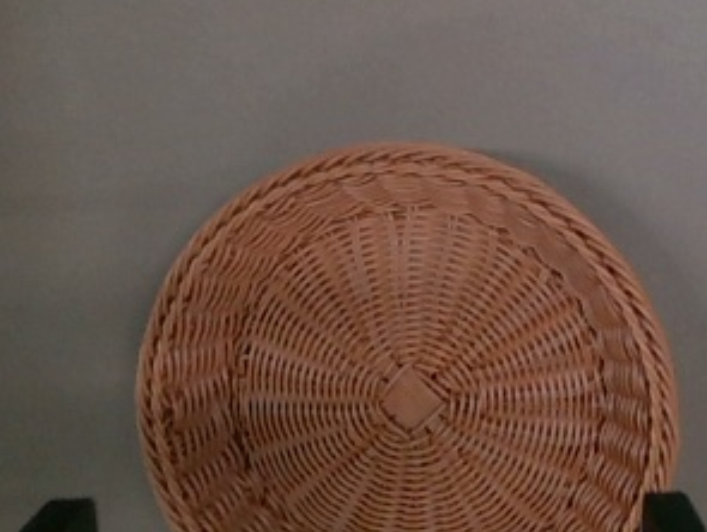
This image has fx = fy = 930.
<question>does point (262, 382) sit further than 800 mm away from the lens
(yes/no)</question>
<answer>no</answer>
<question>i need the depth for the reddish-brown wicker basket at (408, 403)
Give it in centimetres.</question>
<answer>It's 55.0 cm away.</answer>
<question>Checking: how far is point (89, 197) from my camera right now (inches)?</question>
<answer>Looks like 23.2 in.</answer>
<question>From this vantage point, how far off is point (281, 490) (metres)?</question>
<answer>That's 0.575 m.</answer>
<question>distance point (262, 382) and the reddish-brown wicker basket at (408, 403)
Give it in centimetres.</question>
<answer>It's about 8.8 cm.</answer>
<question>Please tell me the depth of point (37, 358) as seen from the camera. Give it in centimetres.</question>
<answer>Around 61.6 cm.</answer>
